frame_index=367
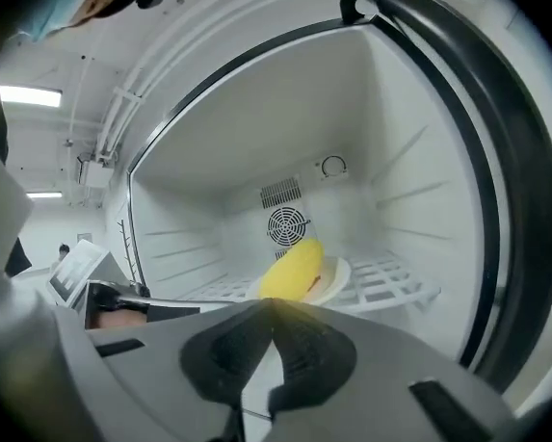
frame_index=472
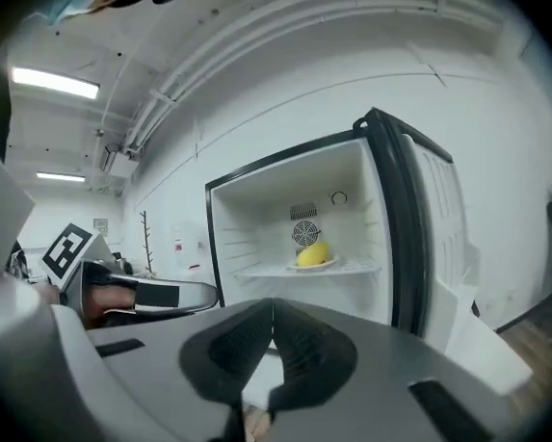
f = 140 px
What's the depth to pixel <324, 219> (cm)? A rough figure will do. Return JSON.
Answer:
{"result_cm": 43}
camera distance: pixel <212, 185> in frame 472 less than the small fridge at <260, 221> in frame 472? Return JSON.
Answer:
{"result": true}
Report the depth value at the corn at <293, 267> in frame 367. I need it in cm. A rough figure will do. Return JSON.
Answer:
{"result_cm": 15}
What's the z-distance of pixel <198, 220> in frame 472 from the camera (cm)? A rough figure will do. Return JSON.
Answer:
{"result_cm": 132}
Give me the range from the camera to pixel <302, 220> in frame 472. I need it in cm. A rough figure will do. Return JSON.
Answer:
{"result_cm": 46}
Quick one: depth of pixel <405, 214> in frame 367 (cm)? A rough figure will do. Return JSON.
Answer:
{"result_cm": 13}
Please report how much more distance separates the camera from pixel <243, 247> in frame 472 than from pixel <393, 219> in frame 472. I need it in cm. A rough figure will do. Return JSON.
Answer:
{"result_cm": 25}
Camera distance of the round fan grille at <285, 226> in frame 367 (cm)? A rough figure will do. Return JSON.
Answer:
{"result_cm": 29}
